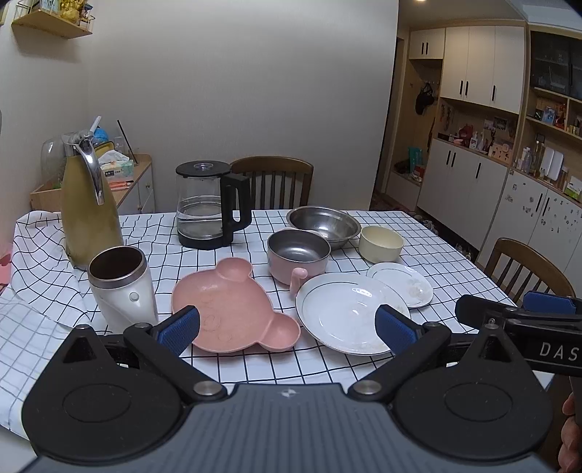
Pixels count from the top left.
From this vantage point, how far off is point x=473, y=79?
1.69 m

What is the depth value of point x=398, y=199?
3.09 m

Checking: how far is point x=216, y=53 from my camera right now?
1.02 m

Estimate the distance between the camera and point x=441, y=198.
2.40 m

I'd like to know how much farther point x=469, y=58 is than point x=186, y=78 from where the camera is.
0.60 m

